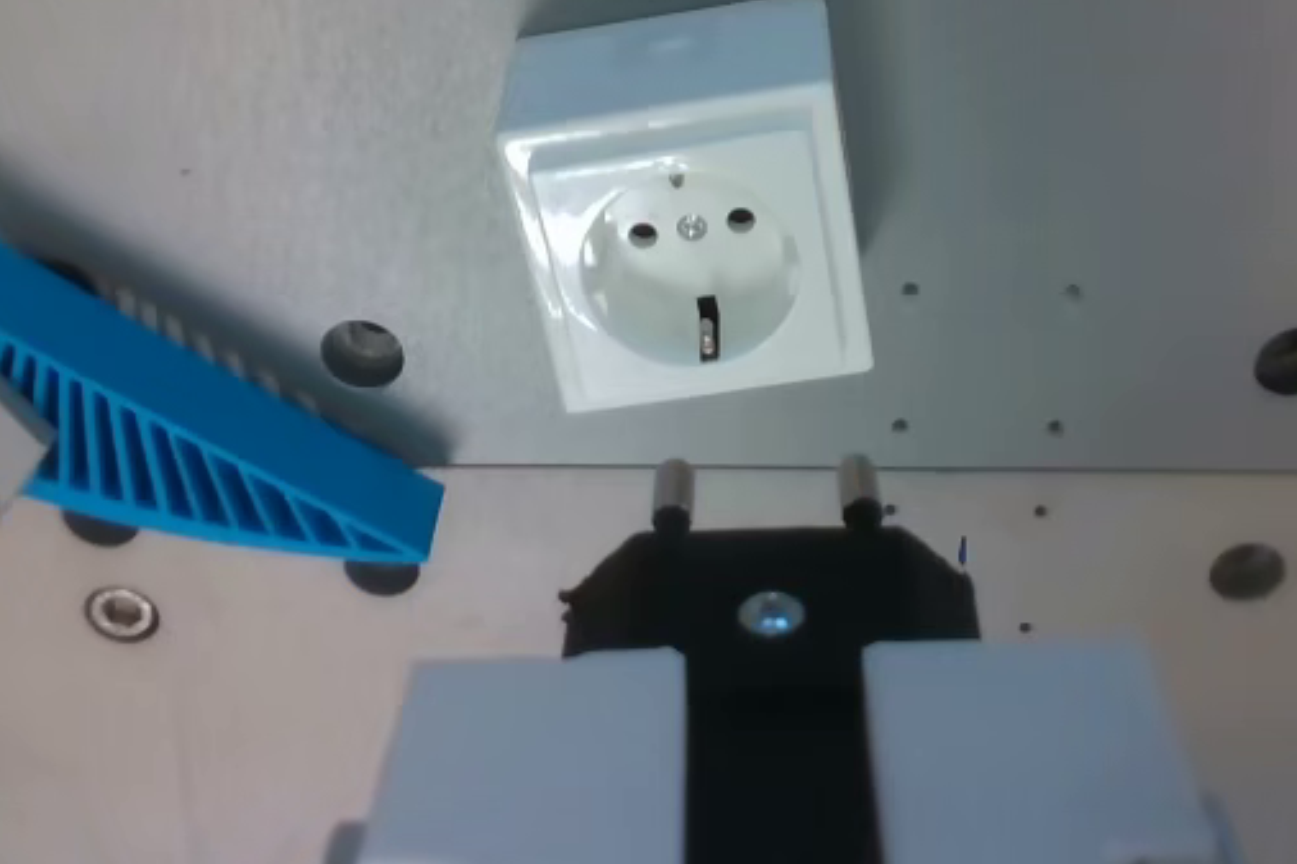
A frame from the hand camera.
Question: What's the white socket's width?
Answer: 2 inches

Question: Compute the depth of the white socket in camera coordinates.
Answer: 11 inches

